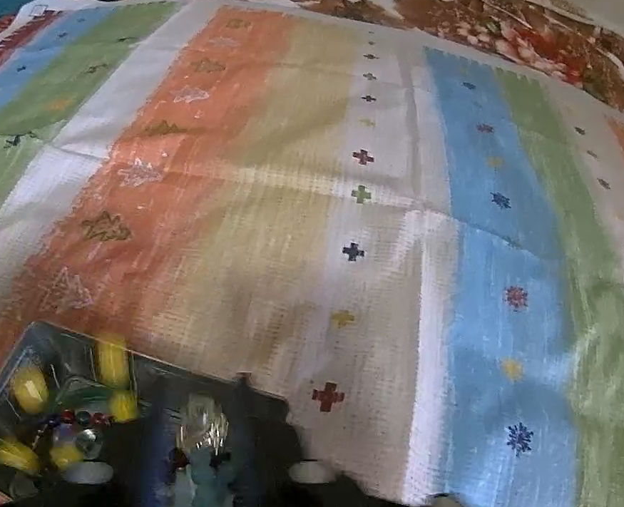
**Point (324, 237) is how far from the camera?**
33.3 cm

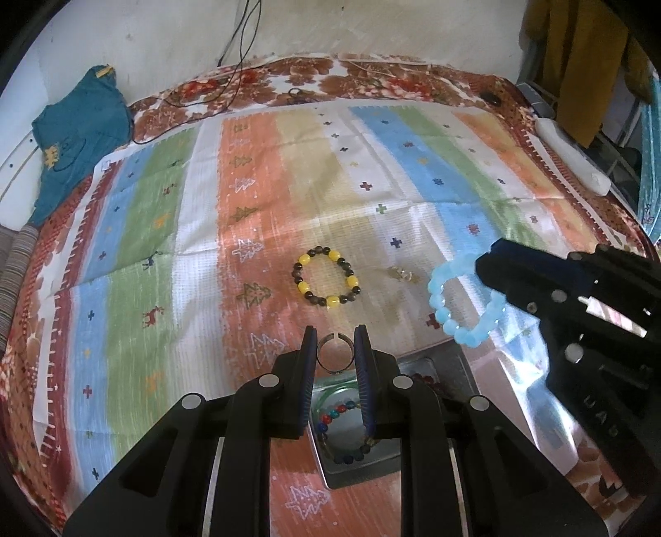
**Point (429, 97) is how far from the camera?**
64.0 cm

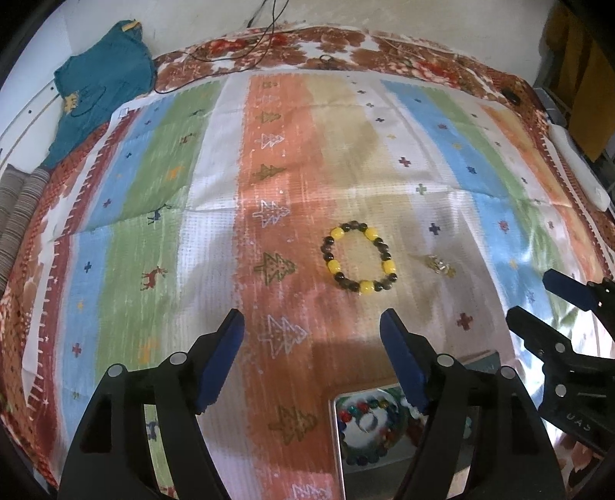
**Point (262, 110) is how far from the camera?**
35.0 cm

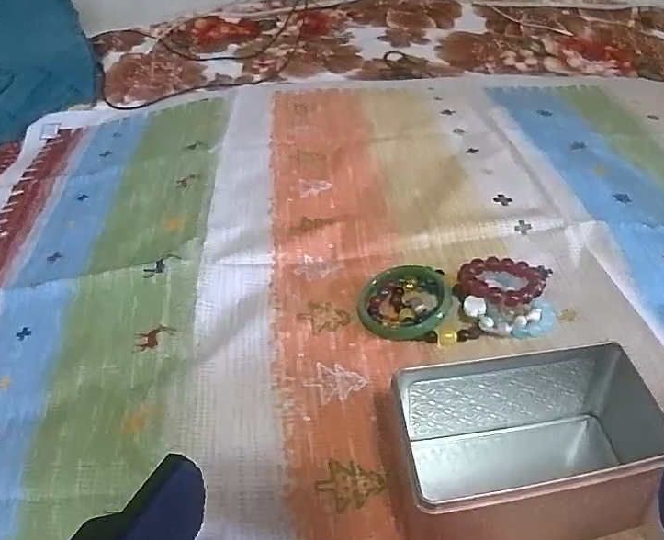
**Point (391, 476) is how far from the camera?**
31.9 cm

